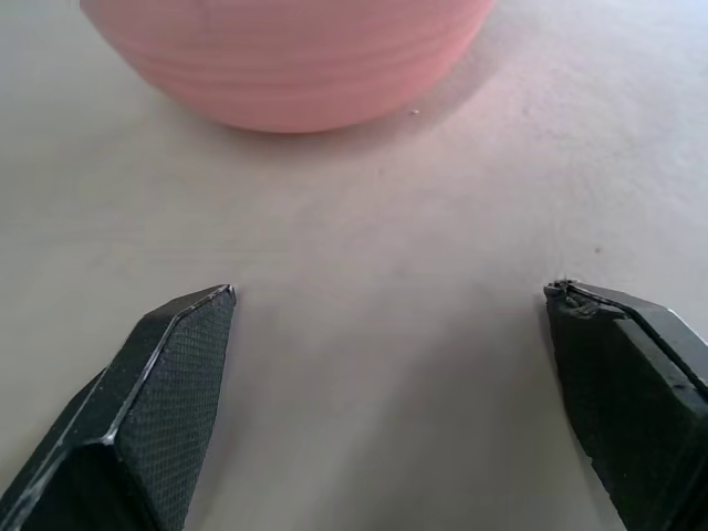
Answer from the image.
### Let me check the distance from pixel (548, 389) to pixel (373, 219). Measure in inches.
Estimated: 2.3 inches.

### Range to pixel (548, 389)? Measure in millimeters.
I'd estimate 92 millimeters.

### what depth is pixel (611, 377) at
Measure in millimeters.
That's 72 millimeters.

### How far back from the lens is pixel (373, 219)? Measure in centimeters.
11.7 centimeters, roughly.

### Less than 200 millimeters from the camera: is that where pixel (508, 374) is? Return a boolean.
True

